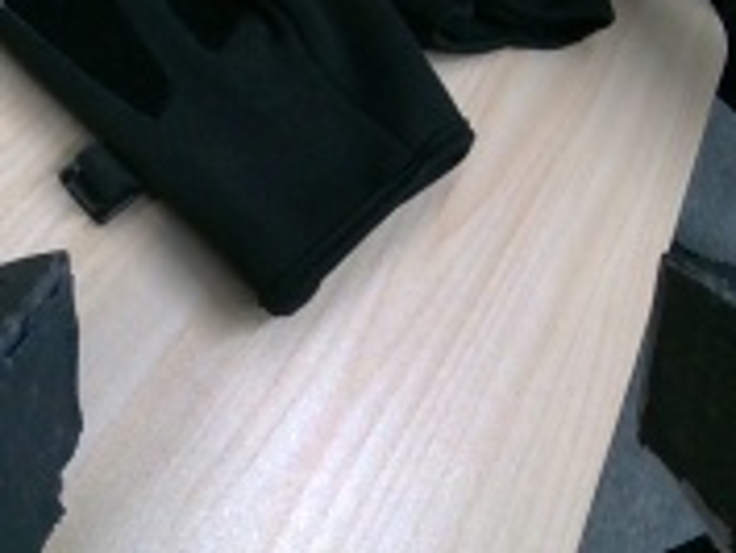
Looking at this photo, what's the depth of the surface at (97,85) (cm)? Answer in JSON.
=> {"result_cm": 17}
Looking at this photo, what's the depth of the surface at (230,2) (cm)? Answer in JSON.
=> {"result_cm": 21}
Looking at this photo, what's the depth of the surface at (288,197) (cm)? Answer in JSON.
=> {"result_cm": 19}
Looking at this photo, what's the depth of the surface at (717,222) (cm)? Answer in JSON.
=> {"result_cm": 142}
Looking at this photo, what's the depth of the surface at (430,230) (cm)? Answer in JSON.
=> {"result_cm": 23}
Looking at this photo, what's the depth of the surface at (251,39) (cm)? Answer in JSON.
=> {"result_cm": 20}
